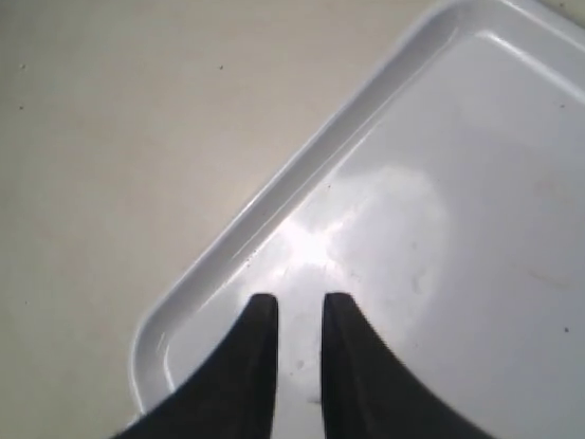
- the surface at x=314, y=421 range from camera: 8.4 in
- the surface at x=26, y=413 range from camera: 13.8 in
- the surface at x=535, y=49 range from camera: 7.4 in
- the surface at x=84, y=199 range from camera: 14.9 in
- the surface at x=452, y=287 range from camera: 7.5 in
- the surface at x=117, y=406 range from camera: 11.6 in
